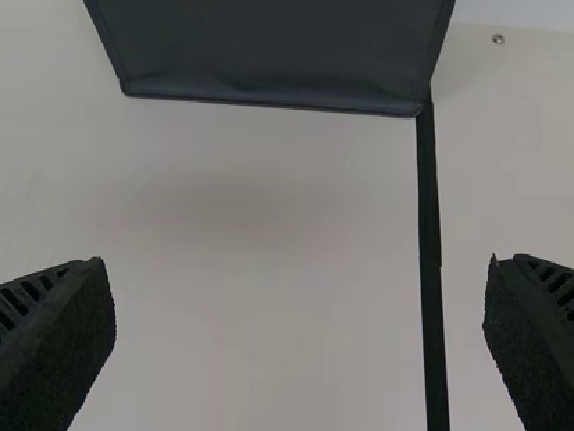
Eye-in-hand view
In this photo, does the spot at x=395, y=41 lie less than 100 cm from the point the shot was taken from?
Yes.
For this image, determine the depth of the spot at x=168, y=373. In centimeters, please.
Somewhere near 42.7 cm.
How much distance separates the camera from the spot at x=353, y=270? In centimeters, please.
46.3 cm from the camera.
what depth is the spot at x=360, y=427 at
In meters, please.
It's 0.405 m away.
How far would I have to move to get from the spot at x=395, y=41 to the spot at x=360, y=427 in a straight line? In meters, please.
That's roughly 0.318 m.
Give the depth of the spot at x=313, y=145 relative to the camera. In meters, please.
About 0.522 m from the camera.
